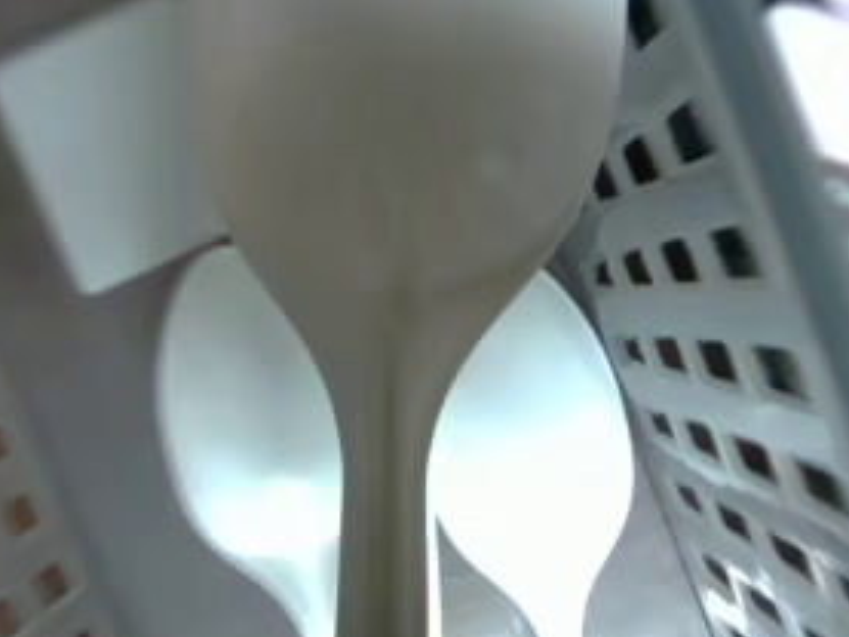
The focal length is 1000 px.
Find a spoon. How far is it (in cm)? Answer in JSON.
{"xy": [329, 142], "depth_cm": 9.0}
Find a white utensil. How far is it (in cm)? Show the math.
Location: (240, 387)
Endpoints: (209, 253), (291, 623)
Size in the image = √((291 − 209)² + (623 − 253)²) = 379 px
Real size ≈ 7.1 cm
Distance = focal length × real size ÷ size in the image = 1000 × 7.1 ÷ 379 = 18.7 cm
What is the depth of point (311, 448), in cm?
18.1
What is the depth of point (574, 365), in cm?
18.0
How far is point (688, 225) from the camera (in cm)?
11.8
